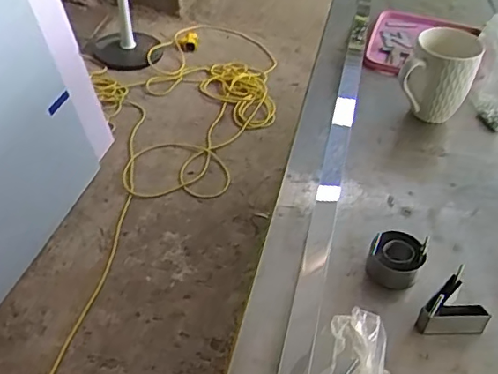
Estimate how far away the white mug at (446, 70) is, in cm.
74.6
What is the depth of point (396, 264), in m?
0.542
